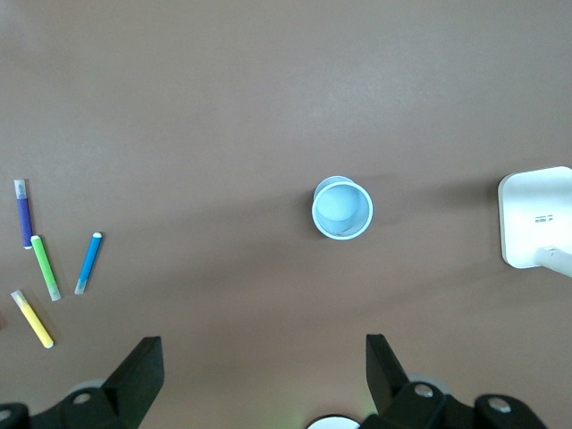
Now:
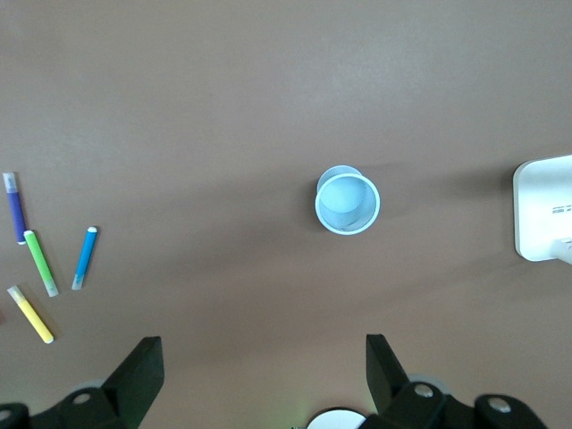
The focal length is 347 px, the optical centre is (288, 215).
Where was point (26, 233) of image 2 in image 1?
[33, 238]
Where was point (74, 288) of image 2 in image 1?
[77, 292]
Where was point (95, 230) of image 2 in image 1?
[99, 235]
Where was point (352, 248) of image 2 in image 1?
[347, 254]
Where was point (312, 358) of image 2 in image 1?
[308, 364]
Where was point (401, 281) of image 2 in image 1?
[394, 288]
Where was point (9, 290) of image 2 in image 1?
[12, 294]
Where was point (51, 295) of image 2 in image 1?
[53, 299]
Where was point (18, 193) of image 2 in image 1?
[27, 199]
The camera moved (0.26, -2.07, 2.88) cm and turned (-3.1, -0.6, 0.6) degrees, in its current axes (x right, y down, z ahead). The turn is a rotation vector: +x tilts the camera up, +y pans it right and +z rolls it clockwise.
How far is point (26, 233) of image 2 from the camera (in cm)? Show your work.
In image 1: (33, 238)
Lens distortion: small
Corrected for the turn = (33, 238) rotated by (3.1, 0.6, -0.6) degrees = (39, 222)
Parallax in x = 39 − 26 = 13 px
Pixels from centre = 39 − 288 = -249 px
Depth = (focal length × move right − pixels from centre × move ahead) / parallax = (347 × 0.26 − (-249) × 2.88) / 13 = (90.22 − (-717.12)) / 13 = 807.34 / 13 = 62.1 cm
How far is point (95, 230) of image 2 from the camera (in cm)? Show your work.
In image 1: (99, 235)
Lens distortion: small
Corrected for the turn = (99, 235) rotated by (3.1, 0.6, -0.6) degrees = (104, 218)
Parallax in y = 218 − 230 = -12 px
Pixels from centre = 218 − 215 = 3 px
Depth = (focal length × move down − pixels from centre × move ahead) / parallax = (347 × (-2.07) − 3 × 2.88) / (-12) = (-718.29 − 8.64) / (-12) = -726.93 / (-12) = 60.6 cm
